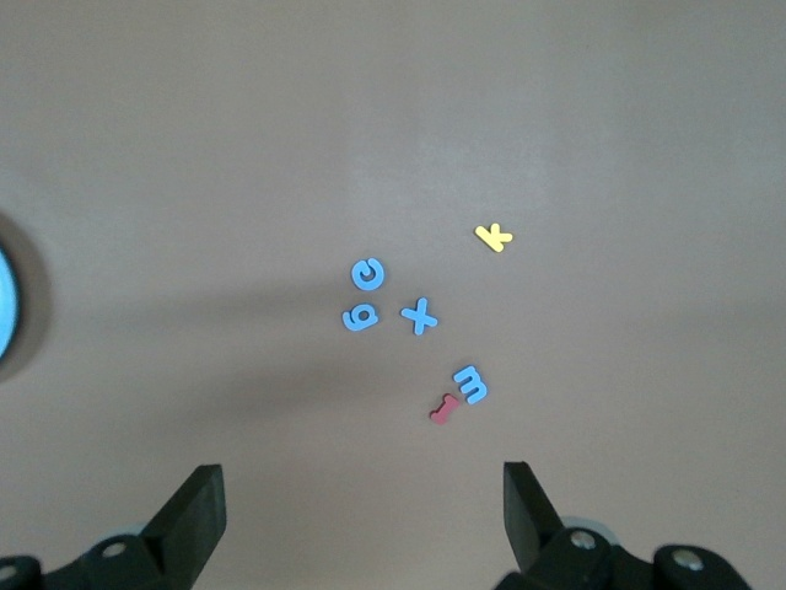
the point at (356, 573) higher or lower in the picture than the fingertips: lower
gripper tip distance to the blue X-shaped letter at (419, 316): 32.2 cm
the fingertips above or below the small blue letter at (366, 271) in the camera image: below
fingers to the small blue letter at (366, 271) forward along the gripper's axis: 31.9 cm
